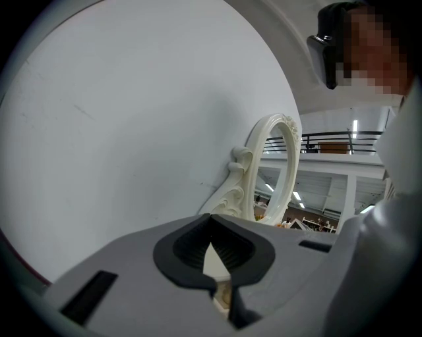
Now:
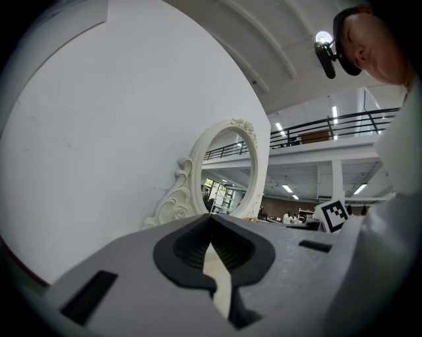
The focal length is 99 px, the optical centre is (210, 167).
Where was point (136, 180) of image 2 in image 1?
[178, 170]
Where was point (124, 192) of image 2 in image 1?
[159, 186]
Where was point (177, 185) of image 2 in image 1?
[232, 182]
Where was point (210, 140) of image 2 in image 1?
[267, 133]
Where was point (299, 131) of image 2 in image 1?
[318, 139]
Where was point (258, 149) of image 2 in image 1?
[296, 152]
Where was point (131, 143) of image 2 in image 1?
[178, 115]
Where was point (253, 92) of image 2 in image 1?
[290, 91]
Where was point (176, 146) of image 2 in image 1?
[231, 132]
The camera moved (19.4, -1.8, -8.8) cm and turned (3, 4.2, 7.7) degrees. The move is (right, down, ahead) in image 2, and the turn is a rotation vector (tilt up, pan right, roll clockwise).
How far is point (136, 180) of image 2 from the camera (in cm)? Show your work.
Same point in image 1: (178, 170)
Lens distortion: too large to triangulate
Depth by eye: about 34.0 cm
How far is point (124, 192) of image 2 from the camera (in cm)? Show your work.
Same point in image 1: (159, 186)
Lens distortion: too large to triangulate
Depth by eye: about 31.1 cm
